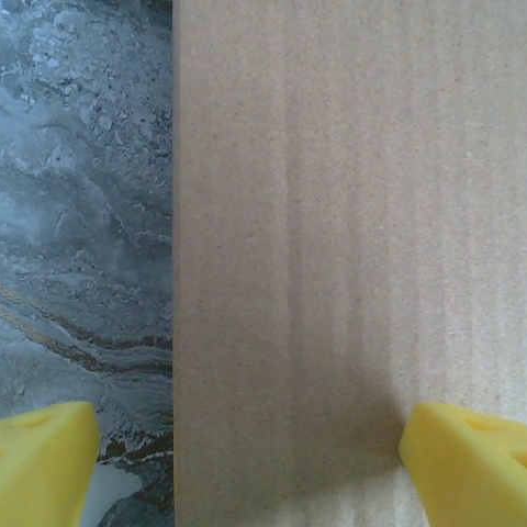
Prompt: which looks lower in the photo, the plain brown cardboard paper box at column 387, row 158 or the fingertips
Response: The fingertips.

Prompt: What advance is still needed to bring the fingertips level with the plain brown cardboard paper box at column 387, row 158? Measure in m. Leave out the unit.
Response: 0.038

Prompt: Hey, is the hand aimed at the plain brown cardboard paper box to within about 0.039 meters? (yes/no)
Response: No.

